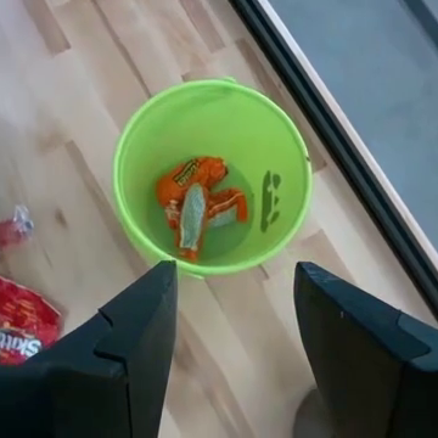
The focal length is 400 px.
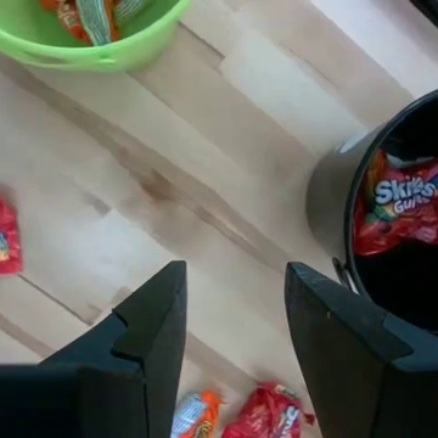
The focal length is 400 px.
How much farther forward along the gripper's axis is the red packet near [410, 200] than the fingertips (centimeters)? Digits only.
17.3
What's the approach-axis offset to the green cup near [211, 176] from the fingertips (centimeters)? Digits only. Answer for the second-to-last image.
28.2
